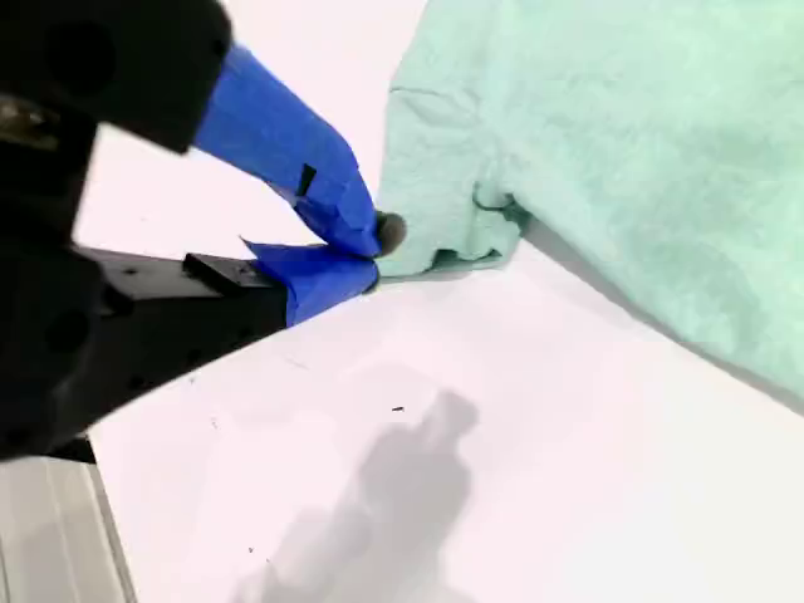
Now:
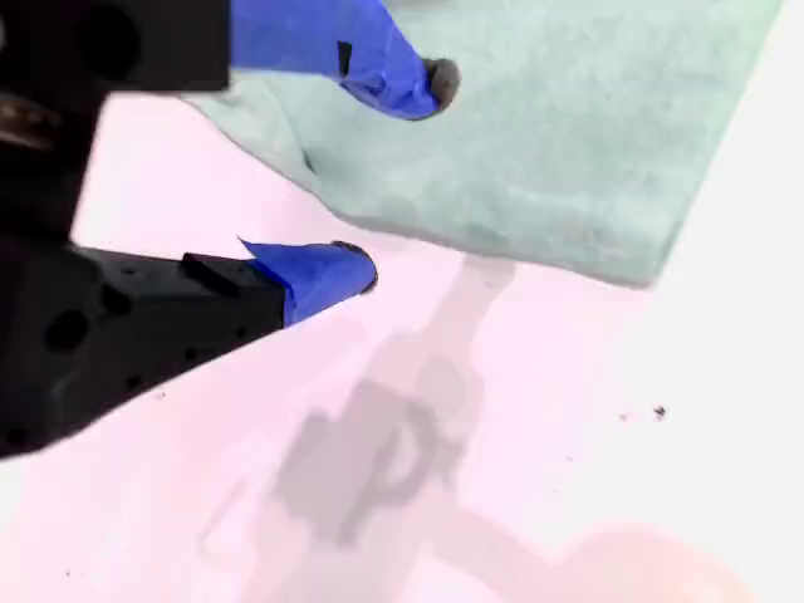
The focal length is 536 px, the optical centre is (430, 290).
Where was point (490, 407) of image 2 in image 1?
out of view
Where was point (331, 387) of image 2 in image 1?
[633, 417]
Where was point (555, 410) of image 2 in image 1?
out of view
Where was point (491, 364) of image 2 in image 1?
out of view
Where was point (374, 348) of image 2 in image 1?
[718, 394]
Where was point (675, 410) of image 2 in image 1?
out of view
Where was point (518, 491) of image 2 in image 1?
out of view
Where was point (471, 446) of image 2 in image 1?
out of view
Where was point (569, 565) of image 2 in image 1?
out of view
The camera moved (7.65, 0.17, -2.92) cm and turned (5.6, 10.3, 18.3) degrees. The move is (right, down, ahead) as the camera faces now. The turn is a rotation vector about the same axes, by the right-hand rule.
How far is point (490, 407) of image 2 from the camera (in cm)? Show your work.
In image 1: out of view, so can't triangulate
Depth ≈ 15.8 cm
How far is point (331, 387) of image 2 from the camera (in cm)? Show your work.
In image 1: (633, 417)
Lens distortion: too large to triangulate
Depth ≈ 19.0 cm
